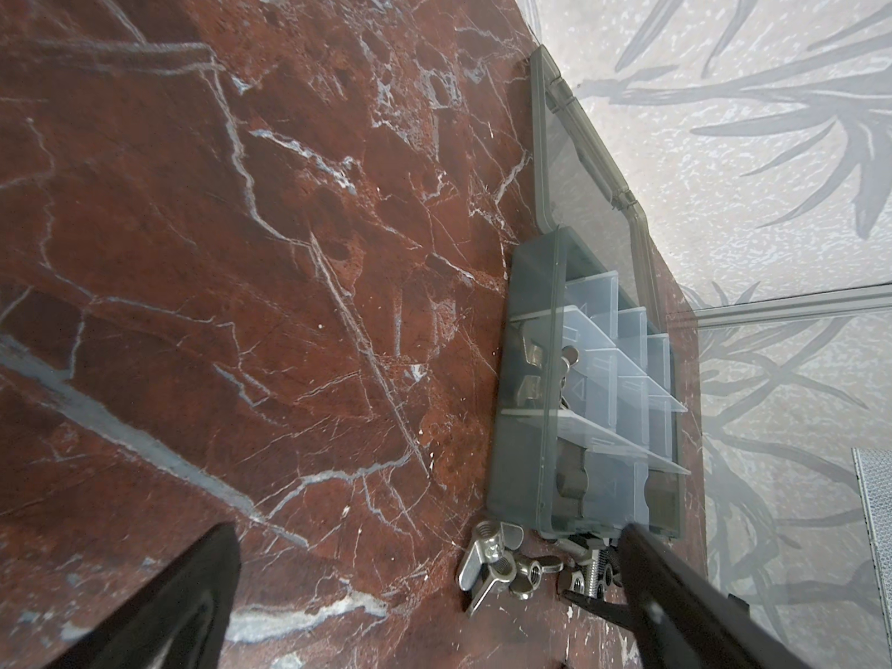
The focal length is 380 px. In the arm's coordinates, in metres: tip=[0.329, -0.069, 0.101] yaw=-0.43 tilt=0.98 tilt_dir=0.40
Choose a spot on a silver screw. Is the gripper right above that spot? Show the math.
Silver screw: at (591, 565)
Going straight down, the gripper lands at: (271, 495)
Gap right in the picture ~ 0.273 m
Gap up in the picture ~ -0.089 m
Picture right, in the arm's axes = (cos(yaw), sin(yaw)) = (cos(-0.43), sin(-0.43)) = (0.909, -0.417)
Picture up, in the arm's axes = (-sin(yaw), cos(yaw)) = (0.417, 0.909)
Move = gap right * picture right + gap up * picture up = 0.273 * (0.909, -0.417) + (-0.089) * (0.417, 0.909) = (0.211, -0.195) m
Goal = tip + move = (0.329, -0.069) + (0.211, -0.195) = (0.540, -0.264) m
Distance to move = sqrt(0.211**2 + (-0.195)**2) = 0.287 m
Lined up (within 0.02 m)? 0.287 >= 0.02, so no
